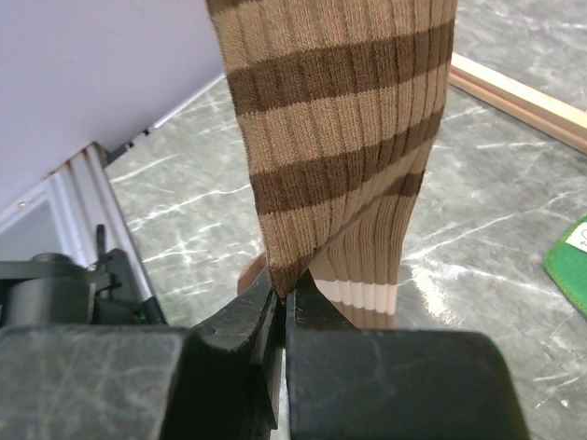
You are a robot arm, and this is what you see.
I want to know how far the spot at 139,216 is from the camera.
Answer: 18.4 in
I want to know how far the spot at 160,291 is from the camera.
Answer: 16.3 in
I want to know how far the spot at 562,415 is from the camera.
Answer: 10.4 in
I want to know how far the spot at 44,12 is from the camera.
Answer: 16.0 in
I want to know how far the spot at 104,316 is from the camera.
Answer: 13.6 in
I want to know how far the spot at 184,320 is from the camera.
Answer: 15.4 in
